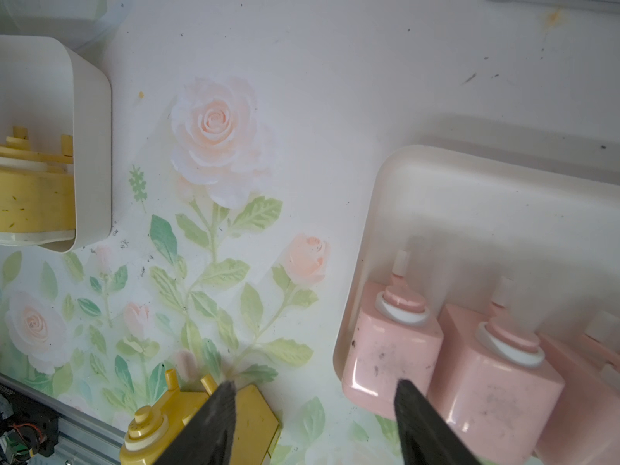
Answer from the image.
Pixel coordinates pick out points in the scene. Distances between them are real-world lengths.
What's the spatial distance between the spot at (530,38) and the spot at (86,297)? 19.9 inches
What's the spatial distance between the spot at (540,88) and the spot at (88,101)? 15.3 inches
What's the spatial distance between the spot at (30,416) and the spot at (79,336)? 6.3 inches
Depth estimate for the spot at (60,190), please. 10.0 inches
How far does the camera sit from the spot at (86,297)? 13.0 inches
